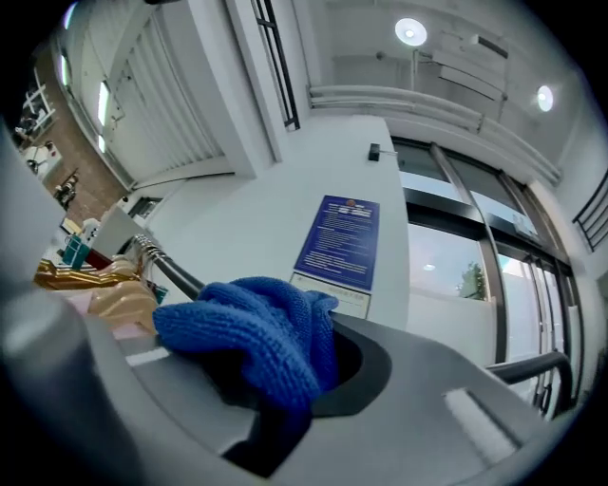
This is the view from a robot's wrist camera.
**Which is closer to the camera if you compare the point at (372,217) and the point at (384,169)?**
the point at (372,217)

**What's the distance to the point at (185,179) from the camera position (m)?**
1.5 m

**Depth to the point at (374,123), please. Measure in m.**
1.5 m

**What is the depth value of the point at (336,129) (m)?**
1.5 m

